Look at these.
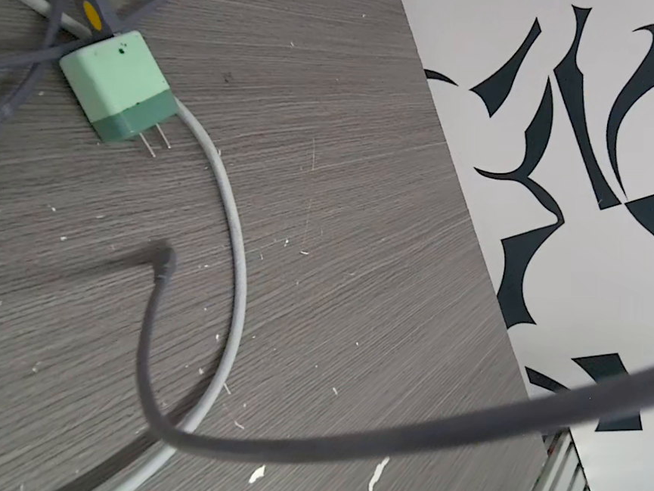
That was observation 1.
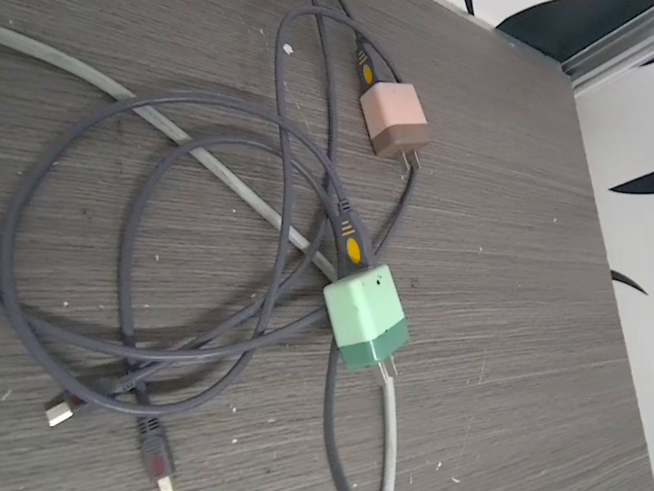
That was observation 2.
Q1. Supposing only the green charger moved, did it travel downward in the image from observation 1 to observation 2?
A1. yes

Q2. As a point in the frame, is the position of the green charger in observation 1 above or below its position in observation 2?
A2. above

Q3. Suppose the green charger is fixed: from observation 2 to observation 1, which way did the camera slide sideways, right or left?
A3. right

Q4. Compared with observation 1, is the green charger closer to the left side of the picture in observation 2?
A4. no

